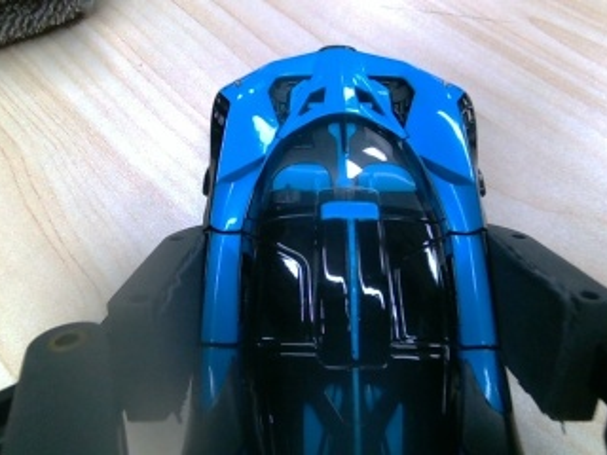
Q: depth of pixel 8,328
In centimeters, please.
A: 11.0
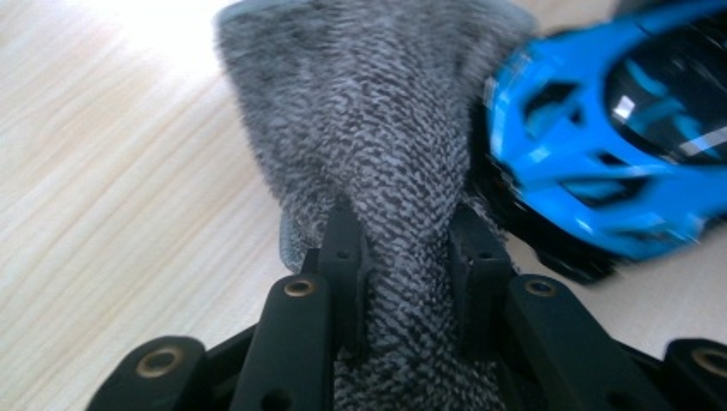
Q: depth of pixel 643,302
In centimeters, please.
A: 14.8
